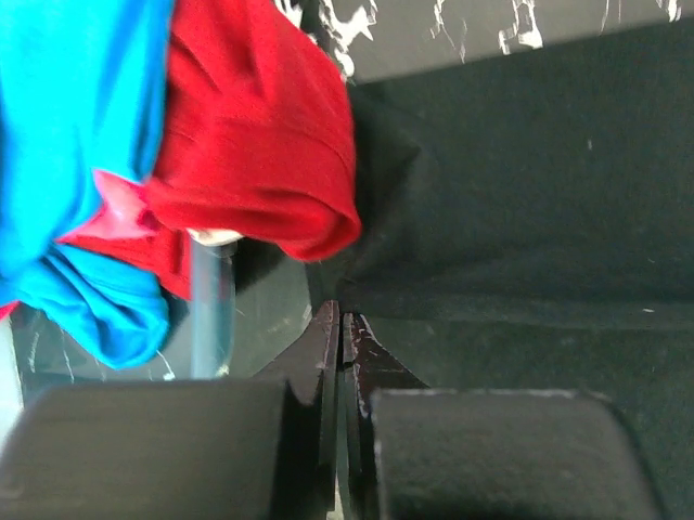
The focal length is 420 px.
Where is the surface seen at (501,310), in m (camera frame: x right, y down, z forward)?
(0.074, 0.022, 0.203)

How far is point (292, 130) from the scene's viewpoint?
13.0cm

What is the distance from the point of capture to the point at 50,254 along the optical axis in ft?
0.697

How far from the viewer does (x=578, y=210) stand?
19.6cm

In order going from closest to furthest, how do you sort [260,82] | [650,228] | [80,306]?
[260,82], [650,228], [80,306]

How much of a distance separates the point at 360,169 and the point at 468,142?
55 mm

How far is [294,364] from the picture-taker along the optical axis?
9.1 centimetres

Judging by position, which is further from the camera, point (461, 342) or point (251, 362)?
point (251, 362)

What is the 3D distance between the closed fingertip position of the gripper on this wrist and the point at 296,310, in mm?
86

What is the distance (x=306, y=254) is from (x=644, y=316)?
0.514 ft

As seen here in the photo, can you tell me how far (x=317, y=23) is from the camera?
21.6 cm

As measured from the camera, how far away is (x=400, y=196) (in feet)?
0.692

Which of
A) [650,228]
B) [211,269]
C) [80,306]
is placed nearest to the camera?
[211,269]

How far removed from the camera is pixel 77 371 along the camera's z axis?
26.5 centimetres

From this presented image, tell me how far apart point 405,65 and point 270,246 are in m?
0.116

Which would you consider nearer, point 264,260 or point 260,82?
point 260,82

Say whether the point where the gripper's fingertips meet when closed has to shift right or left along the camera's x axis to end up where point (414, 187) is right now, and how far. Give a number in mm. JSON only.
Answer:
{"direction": "right", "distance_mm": 35}

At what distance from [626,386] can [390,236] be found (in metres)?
0.133

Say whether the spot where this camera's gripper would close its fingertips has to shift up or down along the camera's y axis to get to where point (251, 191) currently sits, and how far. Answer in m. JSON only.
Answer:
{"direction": "up", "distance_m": 0.042}

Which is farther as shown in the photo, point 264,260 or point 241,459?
point 264,260

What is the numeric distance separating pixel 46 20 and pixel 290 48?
0.085m

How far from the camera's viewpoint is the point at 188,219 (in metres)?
0.134

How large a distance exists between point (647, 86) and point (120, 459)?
23.5 centimetres

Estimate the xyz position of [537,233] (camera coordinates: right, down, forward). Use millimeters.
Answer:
(90, -15, 201)

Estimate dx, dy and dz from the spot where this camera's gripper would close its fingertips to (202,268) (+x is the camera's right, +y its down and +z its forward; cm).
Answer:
(-5.5, -1.8, 1.5)

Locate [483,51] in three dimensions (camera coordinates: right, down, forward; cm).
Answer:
(6.4, -10.1, 20.0)

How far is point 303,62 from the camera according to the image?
0.442ft
